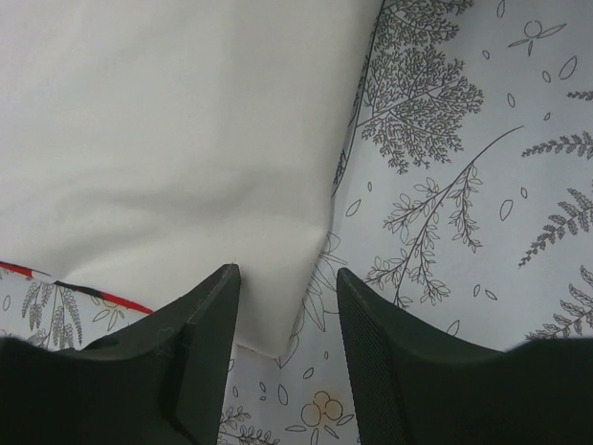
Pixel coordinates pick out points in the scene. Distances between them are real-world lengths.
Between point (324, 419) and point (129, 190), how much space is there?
0.419 ft

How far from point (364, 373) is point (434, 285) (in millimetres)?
70

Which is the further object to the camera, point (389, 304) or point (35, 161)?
point (35, 161)

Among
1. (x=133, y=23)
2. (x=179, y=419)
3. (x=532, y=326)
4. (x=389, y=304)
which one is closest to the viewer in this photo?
(x=179, y=419)

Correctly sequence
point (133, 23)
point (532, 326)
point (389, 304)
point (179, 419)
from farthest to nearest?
point (133, 23) > point (532, 326) > point (389, 304) > point (179, 419)

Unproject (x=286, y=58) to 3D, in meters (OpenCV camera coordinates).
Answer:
(-0.004, -0.066, 0.152)

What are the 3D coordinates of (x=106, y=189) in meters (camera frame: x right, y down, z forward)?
(-0.083, -0.015, 0.162)

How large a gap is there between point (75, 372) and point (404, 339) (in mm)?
59

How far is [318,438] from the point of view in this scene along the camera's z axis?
0.155m

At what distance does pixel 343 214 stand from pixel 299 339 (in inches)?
2.21

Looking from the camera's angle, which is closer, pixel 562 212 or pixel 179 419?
pixel 179 419

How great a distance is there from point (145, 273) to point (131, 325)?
0.084 m

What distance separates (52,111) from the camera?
0.174 m

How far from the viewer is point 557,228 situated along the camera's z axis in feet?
0.473

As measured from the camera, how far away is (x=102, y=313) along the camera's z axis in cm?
17.7

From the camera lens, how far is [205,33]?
15.9 cm

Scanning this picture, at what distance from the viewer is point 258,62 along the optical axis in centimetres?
15.4

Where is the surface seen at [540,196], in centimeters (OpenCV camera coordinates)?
(9.5, -1.0, 14.6)

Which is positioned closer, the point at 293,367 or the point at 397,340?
the point at 397,340

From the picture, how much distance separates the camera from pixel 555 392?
0.108ft

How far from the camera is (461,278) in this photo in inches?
5.88

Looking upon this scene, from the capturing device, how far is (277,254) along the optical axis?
6.10 inches

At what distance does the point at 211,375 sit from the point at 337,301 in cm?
6.9
